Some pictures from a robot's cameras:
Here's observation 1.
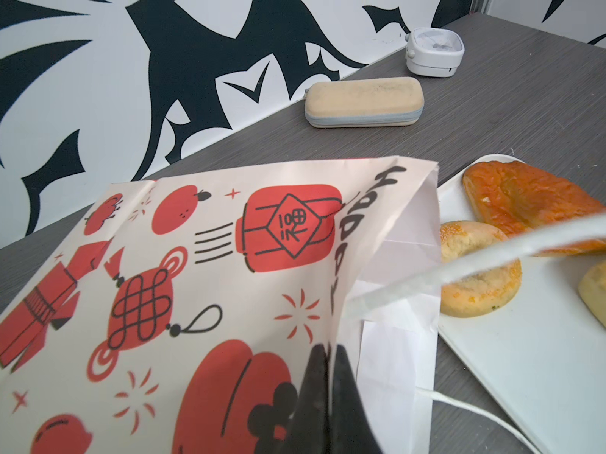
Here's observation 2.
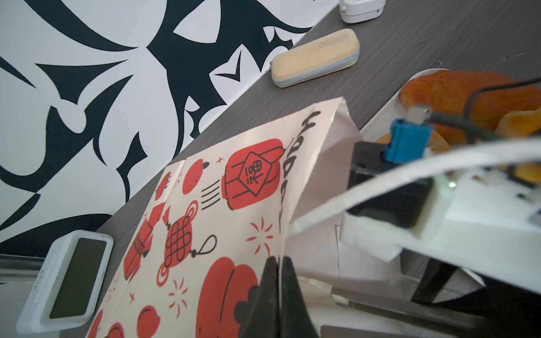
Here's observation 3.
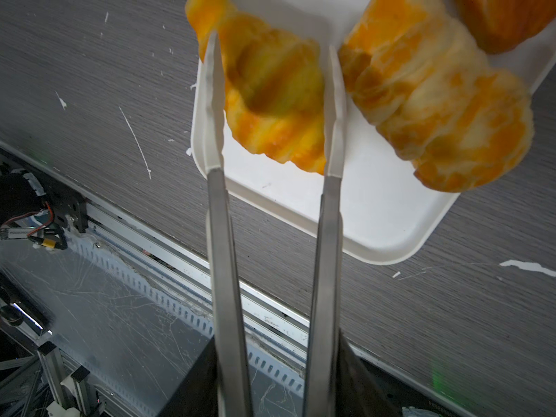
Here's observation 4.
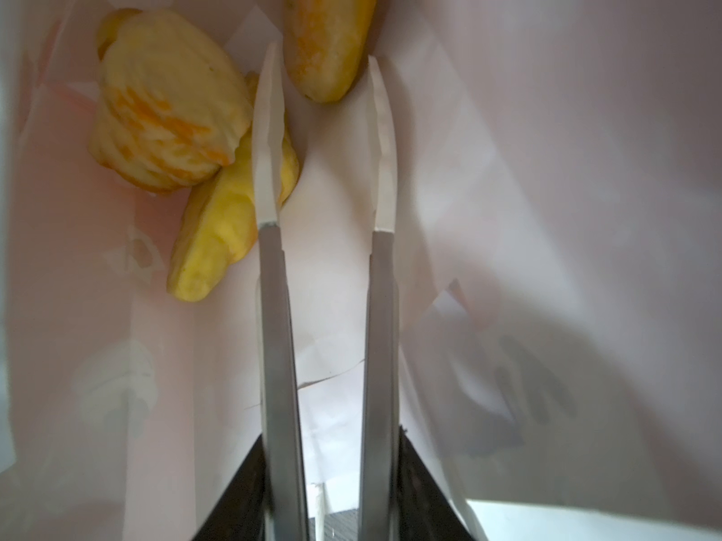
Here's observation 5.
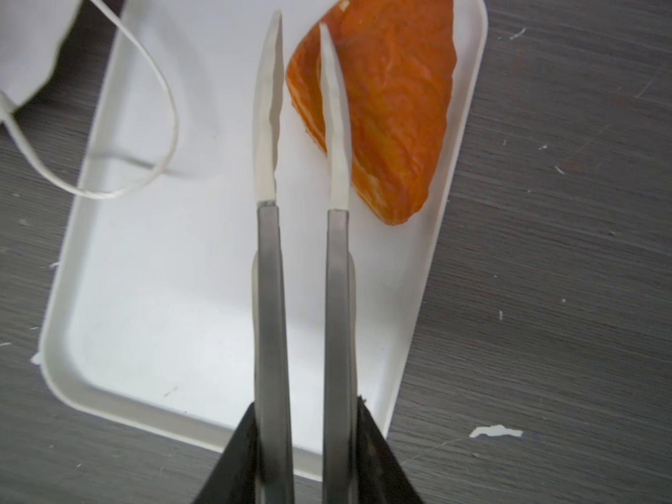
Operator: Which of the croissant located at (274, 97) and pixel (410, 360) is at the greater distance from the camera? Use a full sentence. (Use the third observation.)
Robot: Of the croissant located at (274, 97) and pixel (410, 360), the camera is farther from pixel (410, 360).
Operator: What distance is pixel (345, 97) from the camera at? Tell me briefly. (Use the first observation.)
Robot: The camera's distance to pixel (345, 97) comes out to 36.4cm.
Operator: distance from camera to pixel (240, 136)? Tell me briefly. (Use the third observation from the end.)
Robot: The distance between the lens and pixel (240, 136) is 15.4cm.
